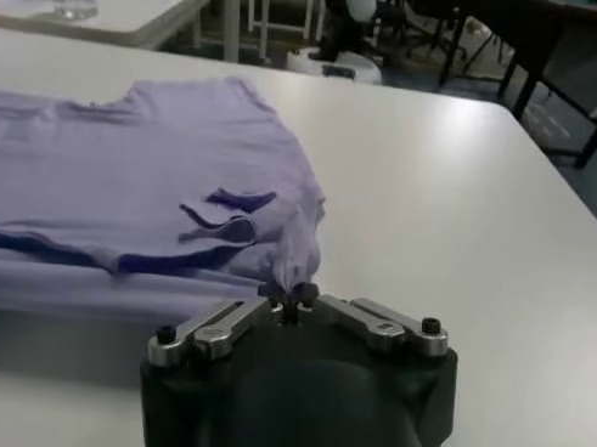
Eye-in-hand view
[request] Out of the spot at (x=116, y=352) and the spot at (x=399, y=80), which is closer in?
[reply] the spot at (x=116, y=352)
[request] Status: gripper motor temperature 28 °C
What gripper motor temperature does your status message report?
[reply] The gripper motor temperature is 28 °C.
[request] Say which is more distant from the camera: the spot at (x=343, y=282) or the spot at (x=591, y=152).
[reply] the spot at (x=591, y=152)
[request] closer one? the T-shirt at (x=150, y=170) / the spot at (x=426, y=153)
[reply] the T-shirt at (x=150, y=170)
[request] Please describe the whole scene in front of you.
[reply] A lavender garment with darker blue-purple showing at its folds lies on a white tabletop, and my black and metal gripper is at its near corner. Light reflects off the right side of the table. Behind it are another pale table, some furniture legs and a dark floor.
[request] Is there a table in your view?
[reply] Yes, there is.
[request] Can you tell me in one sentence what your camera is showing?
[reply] My gripper is at a piece of lavender fabric, which looks like a shirt, lying on a white table.
